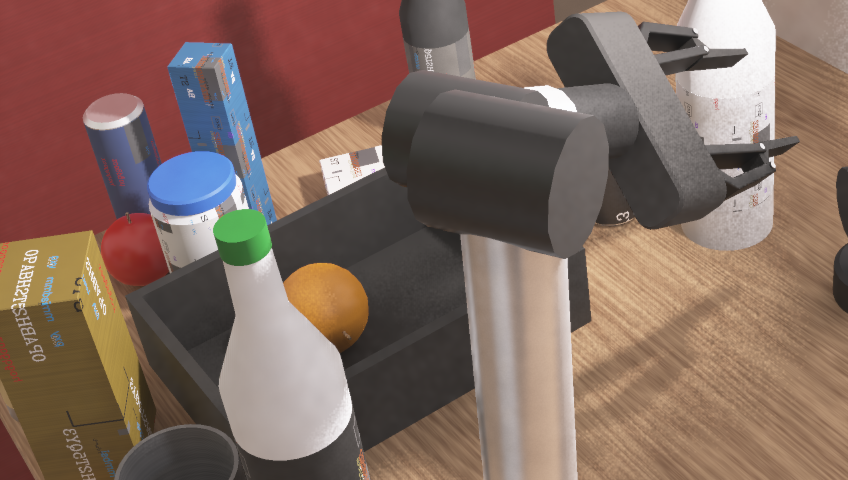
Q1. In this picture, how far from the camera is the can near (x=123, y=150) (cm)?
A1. 125.1 centimeters

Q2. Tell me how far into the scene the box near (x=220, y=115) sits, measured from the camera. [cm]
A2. 119.7 centimeters

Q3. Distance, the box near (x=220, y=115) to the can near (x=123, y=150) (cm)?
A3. 10.8 centimeters

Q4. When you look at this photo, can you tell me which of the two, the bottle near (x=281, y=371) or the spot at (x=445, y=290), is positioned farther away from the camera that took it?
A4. The spot at (x=445, y=290)

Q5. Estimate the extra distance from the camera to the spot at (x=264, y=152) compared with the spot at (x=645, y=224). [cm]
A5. 79.1 centimeters

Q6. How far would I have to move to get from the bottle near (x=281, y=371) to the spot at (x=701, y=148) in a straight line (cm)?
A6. 30.1 centimeters

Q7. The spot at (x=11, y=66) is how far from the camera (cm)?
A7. 148.1 centimeters

